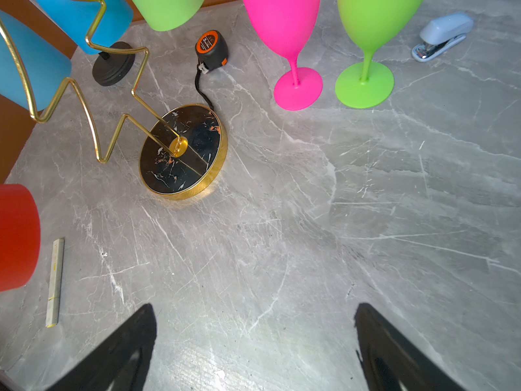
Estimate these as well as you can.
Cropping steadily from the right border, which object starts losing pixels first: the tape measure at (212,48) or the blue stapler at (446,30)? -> the blue stapler
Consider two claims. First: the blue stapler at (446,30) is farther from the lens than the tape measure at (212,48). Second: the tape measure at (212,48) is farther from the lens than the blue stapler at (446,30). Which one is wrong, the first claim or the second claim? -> the first claim
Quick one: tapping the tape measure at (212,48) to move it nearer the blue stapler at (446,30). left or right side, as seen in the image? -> left
